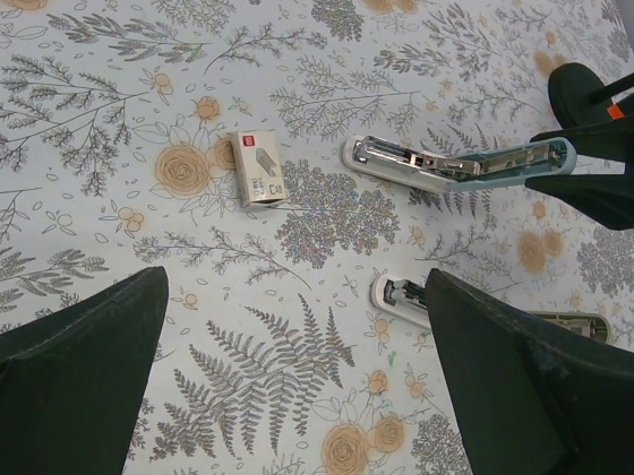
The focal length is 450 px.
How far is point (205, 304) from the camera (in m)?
0.30
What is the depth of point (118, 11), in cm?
32.8
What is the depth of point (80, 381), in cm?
9.1
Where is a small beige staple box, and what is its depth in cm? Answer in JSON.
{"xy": [258, 164], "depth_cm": 32.8}
